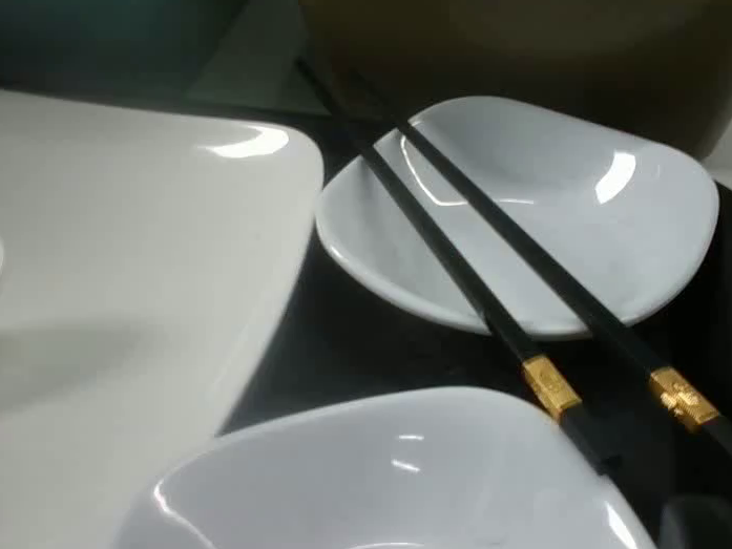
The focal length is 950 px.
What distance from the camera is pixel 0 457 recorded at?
27.9cm

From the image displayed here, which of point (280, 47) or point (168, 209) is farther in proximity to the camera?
point (280, 47)

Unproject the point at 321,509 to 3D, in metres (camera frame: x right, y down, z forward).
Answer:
(-0.011, 0.061, 0.247)

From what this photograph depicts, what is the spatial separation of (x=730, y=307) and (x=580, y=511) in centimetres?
9.0

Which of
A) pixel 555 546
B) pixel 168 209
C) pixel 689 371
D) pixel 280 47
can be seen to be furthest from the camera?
pixel 280 47

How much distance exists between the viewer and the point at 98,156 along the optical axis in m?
0.38

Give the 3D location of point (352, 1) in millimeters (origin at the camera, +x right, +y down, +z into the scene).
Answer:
(-5, -104, 372)

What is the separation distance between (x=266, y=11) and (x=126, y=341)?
0.851ft

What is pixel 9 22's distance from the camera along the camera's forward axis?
0.41 meters

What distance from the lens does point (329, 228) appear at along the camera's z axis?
1.048ft

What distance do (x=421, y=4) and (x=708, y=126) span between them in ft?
0.41

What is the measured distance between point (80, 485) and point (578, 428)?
0.13m

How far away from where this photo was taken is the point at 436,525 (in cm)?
24.6

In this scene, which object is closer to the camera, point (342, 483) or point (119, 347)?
point (342, 483)

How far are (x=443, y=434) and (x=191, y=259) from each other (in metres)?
0.12

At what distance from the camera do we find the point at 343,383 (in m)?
0.30

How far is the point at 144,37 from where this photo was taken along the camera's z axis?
0.41 metres

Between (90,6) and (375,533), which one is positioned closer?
(375,533)

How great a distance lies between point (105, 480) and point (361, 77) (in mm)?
209

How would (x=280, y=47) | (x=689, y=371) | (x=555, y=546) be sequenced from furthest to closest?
1. (x=280, y=47)
2. (x=689, y=371)
3. (x=555, y=546)

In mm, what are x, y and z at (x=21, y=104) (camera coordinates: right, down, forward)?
(-137, -68, 401)

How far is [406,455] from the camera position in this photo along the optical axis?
0.25m

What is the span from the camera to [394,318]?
0.32 metres
